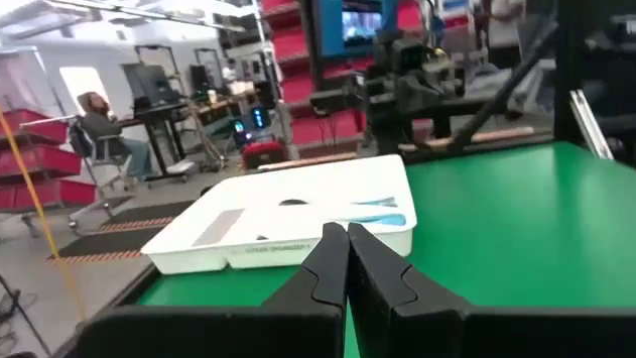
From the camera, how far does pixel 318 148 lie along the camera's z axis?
2.94 m

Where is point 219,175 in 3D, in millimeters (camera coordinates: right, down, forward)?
(-1336, -40, 4427)

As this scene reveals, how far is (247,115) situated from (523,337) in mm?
5027

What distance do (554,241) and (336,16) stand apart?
117.9cm

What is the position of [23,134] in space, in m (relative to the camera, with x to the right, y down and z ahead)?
(-2.941, -0.443, 3.254)

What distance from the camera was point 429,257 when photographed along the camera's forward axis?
15.33 inches

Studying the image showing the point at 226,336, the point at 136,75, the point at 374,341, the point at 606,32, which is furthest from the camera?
the point at 136,75

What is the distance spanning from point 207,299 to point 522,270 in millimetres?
364

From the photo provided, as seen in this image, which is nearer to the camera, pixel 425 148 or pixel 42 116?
pixel 425 148

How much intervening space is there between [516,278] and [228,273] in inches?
13.76

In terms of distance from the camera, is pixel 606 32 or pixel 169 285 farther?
pixel 606 32

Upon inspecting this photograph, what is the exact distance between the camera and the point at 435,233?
436 mm

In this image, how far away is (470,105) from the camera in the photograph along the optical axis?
3.402ft

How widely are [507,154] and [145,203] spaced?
4.20 metres

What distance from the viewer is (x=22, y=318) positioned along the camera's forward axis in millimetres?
2175

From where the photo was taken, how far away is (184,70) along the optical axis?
4921 mm

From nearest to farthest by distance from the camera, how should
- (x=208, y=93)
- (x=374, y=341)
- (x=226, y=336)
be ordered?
(x=226, y=336)
(x=374, y=341)
(x=208, y=93)

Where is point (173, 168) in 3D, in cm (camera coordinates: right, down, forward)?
(-207.8, -14.5, 470.9)

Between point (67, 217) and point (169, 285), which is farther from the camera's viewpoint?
point (67, 217)

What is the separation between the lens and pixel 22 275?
277.2 centimetres

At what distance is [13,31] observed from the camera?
12.521 feet

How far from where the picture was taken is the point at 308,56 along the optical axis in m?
1.36

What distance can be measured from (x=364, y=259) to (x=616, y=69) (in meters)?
0.82
